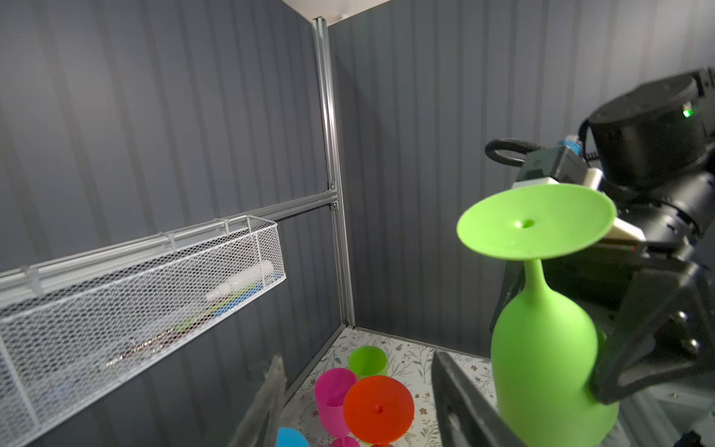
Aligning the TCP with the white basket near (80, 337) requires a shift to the left.
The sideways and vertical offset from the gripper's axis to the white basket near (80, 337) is 29.1 cm to the left and 13.1 cm down.
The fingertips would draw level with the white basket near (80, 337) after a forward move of 12.8 cm.
